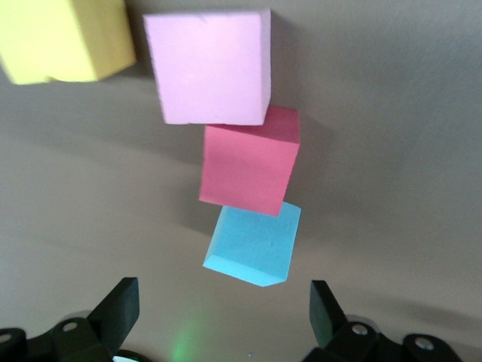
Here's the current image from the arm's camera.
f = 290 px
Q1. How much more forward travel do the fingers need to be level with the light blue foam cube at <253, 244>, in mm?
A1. The approach-axis offset between the TCP and the light blue foam cube at <253, 244> is 60mm.

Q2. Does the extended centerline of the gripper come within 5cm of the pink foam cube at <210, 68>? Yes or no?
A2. No

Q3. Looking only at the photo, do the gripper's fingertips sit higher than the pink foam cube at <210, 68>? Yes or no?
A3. No.

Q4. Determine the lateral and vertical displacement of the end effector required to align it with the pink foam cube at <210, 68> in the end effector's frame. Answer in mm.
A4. To line the gripper up with the pink foam cube at <210, 68> in its own frame, it should move 8mm left and 126mm up.

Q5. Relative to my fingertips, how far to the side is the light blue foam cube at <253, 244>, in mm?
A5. Relative to the jaws, the side-to-side position of the light blue foam cube at <253, 244> is 18mm right.

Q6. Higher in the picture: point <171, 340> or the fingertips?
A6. The fingertips are higher in the picture.

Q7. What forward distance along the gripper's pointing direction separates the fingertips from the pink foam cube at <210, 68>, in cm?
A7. Ignoring sideways offset, the pink foam cube at <210, 68> is ahead of the fingertips along the gripper's axis by 0.8cm.

